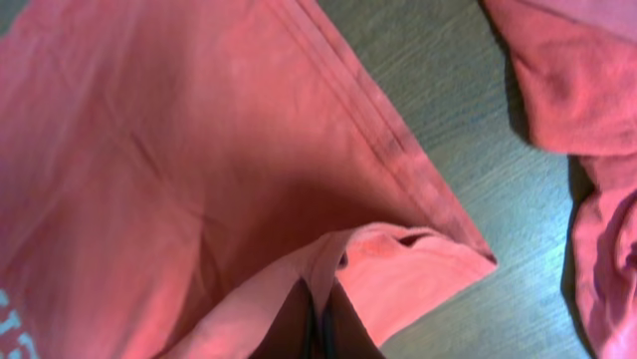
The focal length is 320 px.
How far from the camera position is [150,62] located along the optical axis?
0.23 m

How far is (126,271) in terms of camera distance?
25.1cm

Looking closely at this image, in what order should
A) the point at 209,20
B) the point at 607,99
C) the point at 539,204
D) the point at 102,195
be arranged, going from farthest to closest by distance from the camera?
the point at 102,195 → the point at 209,20 → the point at 539,204 → the point at 607,99

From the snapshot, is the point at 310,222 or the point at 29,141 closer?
the point at 310,222

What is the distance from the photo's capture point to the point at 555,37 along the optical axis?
168mm

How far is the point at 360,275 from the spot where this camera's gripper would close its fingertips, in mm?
96

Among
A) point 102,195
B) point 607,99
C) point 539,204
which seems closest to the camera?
point 607,99

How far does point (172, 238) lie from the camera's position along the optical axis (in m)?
0.24

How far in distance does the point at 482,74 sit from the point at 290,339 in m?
0.19

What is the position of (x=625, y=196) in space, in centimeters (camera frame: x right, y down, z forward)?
(16.3, 1.0, 16.8)

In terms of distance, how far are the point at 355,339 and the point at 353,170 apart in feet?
0.50

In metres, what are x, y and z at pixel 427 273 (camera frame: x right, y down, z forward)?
(0.067, 0.057, 0.192)

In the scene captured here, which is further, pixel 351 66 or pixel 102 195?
pixel 102 195

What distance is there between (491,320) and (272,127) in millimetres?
183

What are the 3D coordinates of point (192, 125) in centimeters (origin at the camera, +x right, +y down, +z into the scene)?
(-8.8, -3.8, 23.1)

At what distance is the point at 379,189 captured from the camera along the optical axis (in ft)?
0.67

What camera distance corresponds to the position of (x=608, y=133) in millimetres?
164

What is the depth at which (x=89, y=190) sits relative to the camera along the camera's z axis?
255 millimetres

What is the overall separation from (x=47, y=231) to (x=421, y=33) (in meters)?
0.33

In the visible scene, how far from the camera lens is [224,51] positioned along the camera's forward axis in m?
0.22

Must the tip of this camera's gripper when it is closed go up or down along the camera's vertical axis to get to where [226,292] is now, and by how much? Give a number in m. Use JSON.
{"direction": "down", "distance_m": 0.048}

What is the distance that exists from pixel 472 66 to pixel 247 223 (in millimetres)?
175

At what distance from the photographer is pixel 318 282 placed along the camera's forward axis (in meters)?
0.09

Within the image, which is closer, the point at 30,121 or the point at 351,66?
the point at 351,66

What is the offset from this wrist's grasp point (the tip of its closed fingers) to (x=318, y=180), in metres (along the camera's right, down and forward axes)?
(0.002, -0.033, 0.118)

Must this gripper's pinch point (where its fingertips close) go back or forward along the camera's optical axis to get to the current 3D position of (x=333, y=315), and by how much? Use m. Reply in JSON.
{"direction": "back", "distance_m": 0.025}

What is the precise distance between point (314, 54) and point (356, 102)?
0.04m
